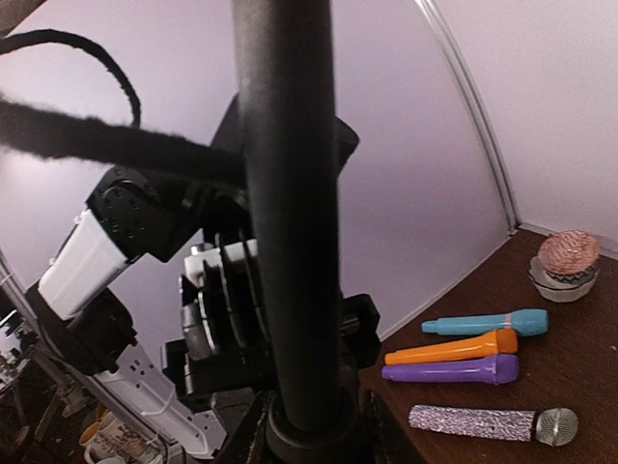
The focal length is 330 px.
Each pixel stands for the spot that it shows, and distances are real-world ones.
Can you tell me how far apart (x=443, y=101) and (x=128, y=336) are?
2.272ft

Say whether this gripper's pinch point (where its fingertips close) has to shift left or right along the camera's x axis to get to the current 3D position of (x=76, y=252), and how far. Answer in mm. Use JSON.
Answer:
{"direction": "left", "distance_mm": 195}

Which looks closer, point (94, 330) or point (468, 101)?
point (94, 330)

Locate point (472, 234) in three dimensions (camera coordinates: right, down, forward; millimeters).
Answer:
(369, 11, 701)

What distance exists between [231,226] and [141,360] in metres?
0.28

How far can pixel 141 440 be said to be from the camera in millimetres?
579

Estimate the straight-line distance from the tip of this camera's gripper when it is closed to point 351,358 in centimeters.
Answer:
3.8

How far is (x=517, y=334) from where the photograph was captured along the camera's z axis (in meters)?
0.43

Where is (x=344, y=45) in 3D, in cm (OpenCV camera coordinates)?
(5.6, -33.8, 53.8)

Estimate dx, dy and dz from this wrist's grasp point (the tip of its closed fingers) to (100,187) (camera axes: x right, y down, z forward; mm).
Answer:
(-137, -82, 85)

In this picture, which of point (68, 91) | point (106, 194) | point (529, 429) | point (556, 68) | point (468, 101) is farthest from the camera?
point (468, 101)

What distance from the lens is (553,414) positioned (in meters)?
0.28

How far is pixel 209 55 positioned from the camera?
0.48 metres

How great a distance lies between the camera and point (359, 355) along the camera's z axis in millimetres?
152

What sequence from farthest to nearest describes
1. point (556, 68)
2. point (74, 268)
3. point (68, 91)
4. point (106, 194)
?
1. point (68, 91)
2. point (556, 68)
3. point (74, 268)
4. point (106, 194)

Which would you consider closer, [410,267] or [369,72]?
[369,72]

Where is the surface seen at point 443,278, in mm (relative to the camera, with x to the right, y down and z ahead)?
(297, 113, 705)

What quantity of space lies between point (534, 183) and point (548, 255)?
202 millimetres

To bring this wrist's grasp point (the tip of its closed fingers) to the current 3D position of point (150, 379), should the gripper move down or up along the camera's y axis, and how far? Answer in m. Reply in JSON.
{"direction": "down", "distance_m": 0.132}

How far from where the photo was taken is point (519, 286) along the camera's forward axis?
0.54 m

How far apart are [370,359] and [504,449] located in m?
0.35

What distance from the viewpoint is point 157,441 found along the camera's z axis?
0.60 meters

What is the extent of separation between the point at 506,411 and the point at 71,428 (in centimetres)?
309.3

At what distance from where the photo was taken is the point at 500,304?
53.3 centimetres

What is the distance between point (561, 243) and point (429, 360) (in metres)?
0.32

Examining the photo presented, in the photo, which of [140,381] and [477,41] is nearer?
[140,381]

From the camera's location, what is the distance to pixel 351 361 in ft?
0.42
